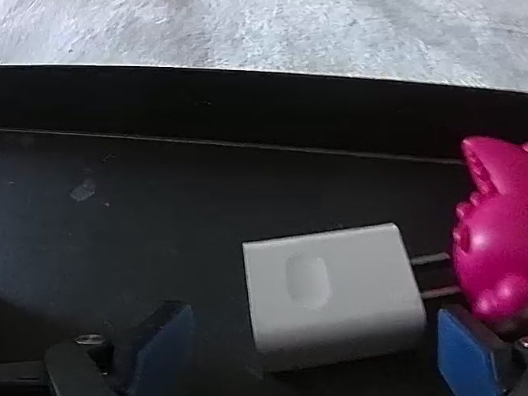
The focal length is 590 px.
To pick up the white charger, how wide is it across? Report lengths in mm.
~43 mm
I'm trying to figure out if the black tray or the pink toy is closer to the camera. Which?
the pink toy
